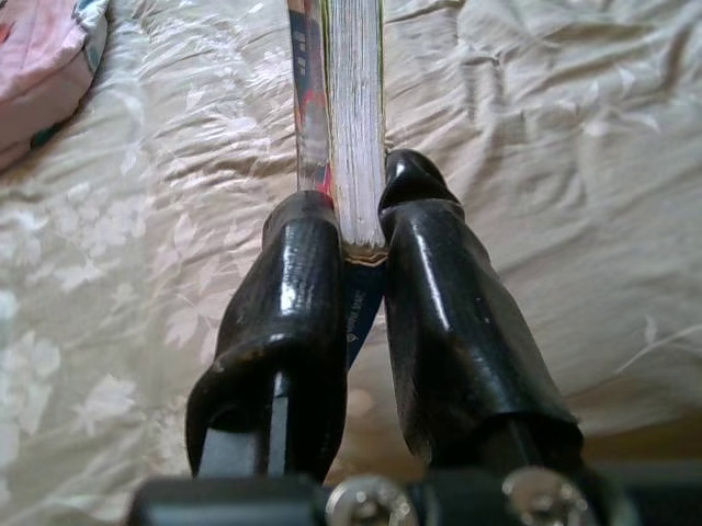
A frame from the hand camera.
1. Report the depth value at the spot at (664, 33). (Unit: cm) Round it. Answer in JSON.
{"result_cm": 46}
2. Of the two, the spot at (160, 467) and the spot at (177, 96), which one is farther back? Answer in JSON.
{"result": "spot at (177, 96)"}
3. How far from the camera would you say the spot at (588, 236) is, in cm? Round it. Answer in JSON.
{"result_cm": 37}
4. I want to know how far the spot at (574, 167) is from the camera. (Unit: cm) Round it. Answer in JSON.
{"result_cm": 41}
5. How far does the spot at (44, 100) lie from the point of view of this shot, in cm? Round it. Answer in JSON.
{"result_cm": 58}
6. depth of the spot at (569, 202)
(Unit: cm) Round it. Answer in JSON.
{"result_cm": 39}
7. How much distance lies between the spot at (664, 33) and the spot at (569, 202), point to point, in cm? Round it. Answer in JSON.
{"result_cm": 25}
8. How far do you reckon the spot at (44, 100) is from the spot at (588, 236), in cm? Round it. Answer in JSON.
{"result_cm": 67}
